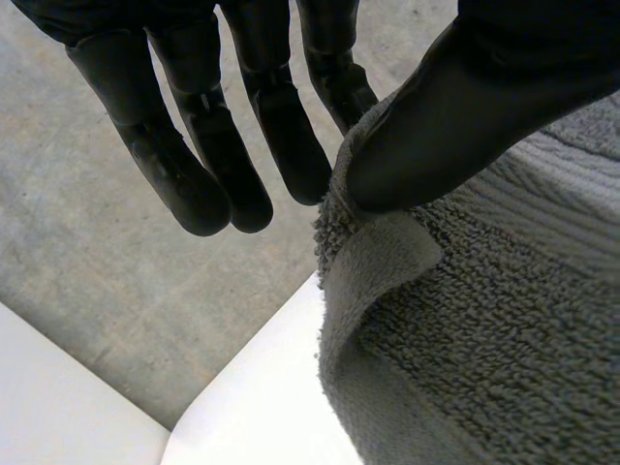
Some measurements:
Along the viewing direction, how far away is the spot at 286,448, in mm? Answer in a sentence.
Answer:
The estimated depth of the spot at 286,448 from the camera is 266 mm.
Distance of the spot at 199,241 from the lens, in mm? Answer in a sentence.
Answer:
The distance from the camera to the spot at 199,241 is 516 mm.
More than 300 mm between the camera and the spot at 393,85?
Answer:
Yes.
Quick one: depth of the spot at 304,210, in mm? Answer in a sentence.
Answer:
The distance between the lens and the spot at 304,210 is 534 mm.
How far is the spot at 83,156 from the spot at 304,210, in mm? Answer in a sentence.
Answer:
Measured in 3D, the distance from the spot at 83,156 to the spot at 304,210 is 295 mm.
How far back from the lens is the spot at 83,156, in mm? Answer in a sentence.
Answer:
The depth at the spot at 83,156 is 485 mm.
